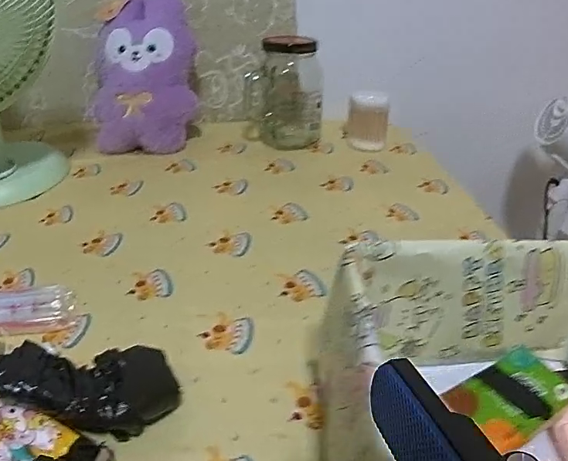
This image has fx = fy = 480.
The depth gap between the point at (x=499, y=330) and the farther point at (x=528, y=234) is sixty-six centimetres.
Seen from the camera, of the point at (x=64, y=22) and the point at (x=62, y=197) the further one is the point at (x=64, y=22).
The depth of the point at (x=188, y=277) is thirty-eight centimetres.
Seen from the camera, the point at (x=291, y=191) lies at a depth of fifty-one centimetres.
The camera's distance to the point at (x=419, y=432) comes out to nine centimetres.
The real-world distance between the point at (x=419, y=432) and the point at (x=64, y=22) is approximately sixty-nine centimetres.
